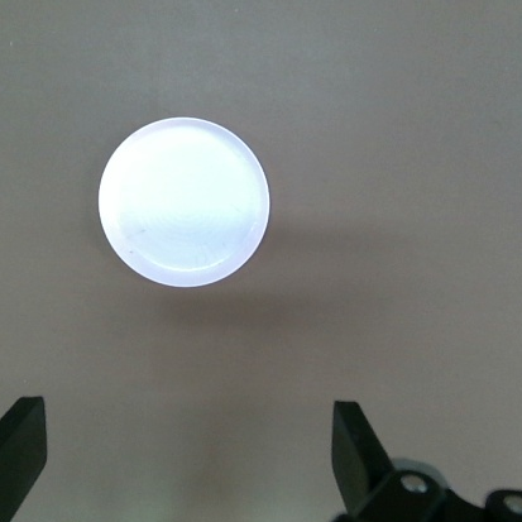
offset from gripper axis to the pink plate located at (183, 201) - left by 3.2 cm, up by 5.2 cm
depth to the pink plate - 54.3 cm
